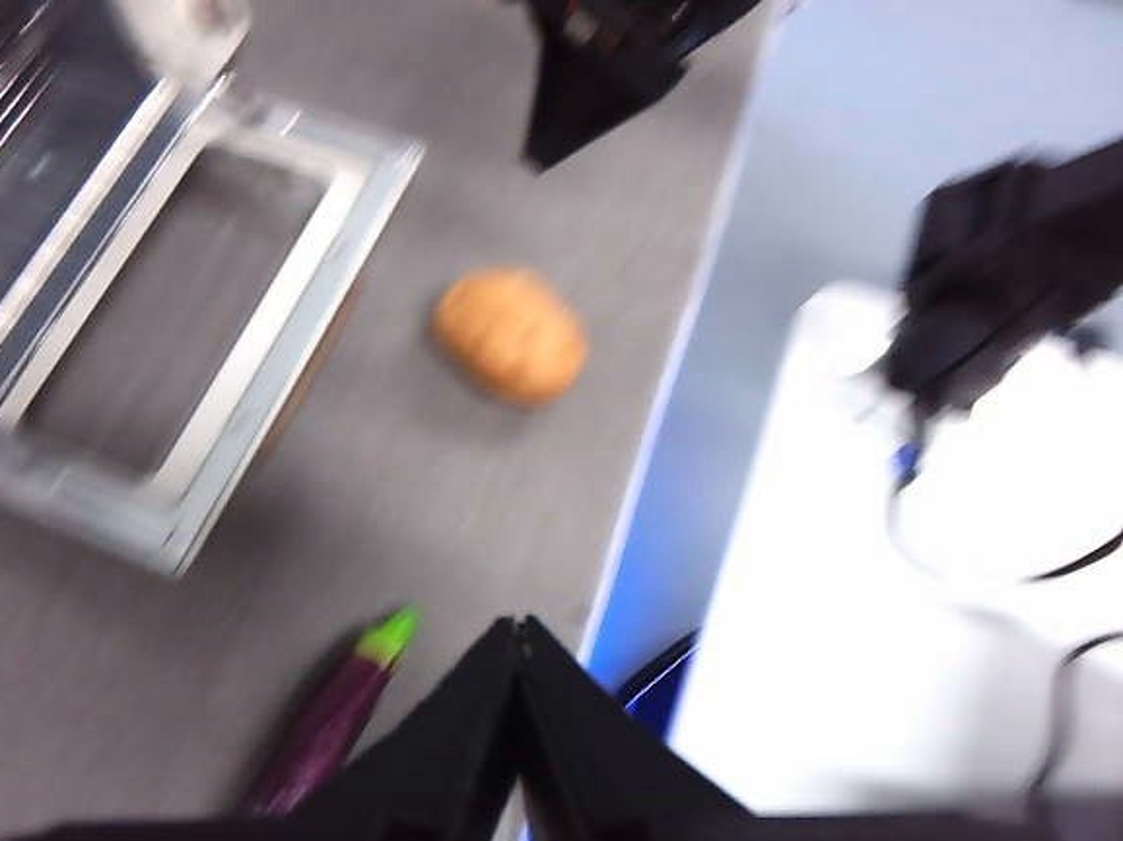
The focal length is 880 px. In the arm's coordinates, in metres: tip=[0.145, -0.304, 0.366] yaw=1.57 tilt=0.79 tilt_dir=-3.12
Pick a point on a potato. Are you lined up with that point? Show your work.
Potato: at (511, 336)
Where the gripper would land if lowered straight down: (538, 818)
Error right in the image ≈ -0.010 m
Error up in the image ≈ 0.243 m
Image right, in the arm's axes = (cos(yaw), sin(yaw)) = (cos(1.57), sin(1.57)) = (0.001, 1.000)
Image up, in the arm's axes = (-sin(yaw), cos(yaw)) = (-1.000, 0.001)
Move = error right × image right + error up × image up = -0.010 × (0.001, 1.000) + 0.243 × (-1.000, 0.001) = (-0.243, -0.010) m
Goal = tip + move = (0.145, -0.304) + (-0.243, -0.010) = (-0.098, -0.314) m
Length of the move = √((-0.243)² + (-0.010)²) = 0.243 m
Lined up (within 0.02 m)? 0.243 ≥ 0.02, so no
